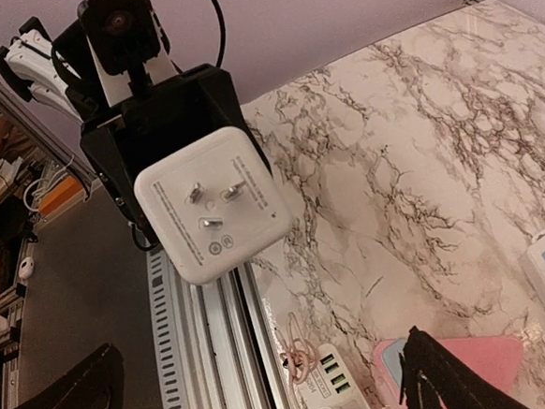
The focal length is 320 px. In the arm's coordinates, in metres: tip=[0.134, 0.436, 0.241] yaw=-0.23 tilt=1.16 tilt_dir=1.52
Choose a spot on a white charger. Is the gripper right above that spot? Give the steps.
White charger: at (215, 208)
Going straight down, the gripper lands at: (348, 393)
Gap right in the picture ≈ -0.017 m
Gap up in the picture ≈ 0.065 m
Picture right, in the arm's axes = (cos(yaw), sin(yaw)) = (cos(-0.23), sin(-0.23)) = (0.974, -0.228)
Picture up, in the arm's axes = (-sin(yaw), cos(yaw)) = (0.228, 0.974)
Move = gap right × picture right + gap up × picture up = -0.017 × (0.974, -0.228) + 0.065 × (0.228, 0.974) = (-0.002, 0.067) m
Target = tip + move = (0.134, 0.436) + (-0.002, 0.067) = (0.132, 0.503) m
Length of the move = √((-0.002)² + 0.067²) = 0.067 m
Lined up (within 0.02 m)? 0.067 ≥ 0.02, so no
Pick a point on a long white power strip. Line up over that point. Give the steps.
Long white power strip: at (330, 389)
Going straight down, the gripper lands at: (348, 393)
Gap right in the picture ≈ -0.017 m
Gap up in the picture ≈ 0.006 m
Picture right, in the arm's axes = (cos(yaw), sin(yaw)) = (cos(-0.23), sin(-0.23)) = (0.974, -0.228)
Picture up, in the arm's axes = (-sin(yaw), cos(yaw)) = (0.228, 0.974)
Move = gap right × picture right + gap up × picture up = -0.017 × (0.974, -0.228) + 0.006 × (0.228, 0.974) = (-0.015, 0.010) m
Target = tip + move = (0.134, 0.436) + (-0.015, 0.010) = (0.119, 0.446) m
Length of the move = √((-0.015)² + 0.010²) = 0.018 m
Already lined up (within 0.02 m)? 0.018 < 0.02, so yes
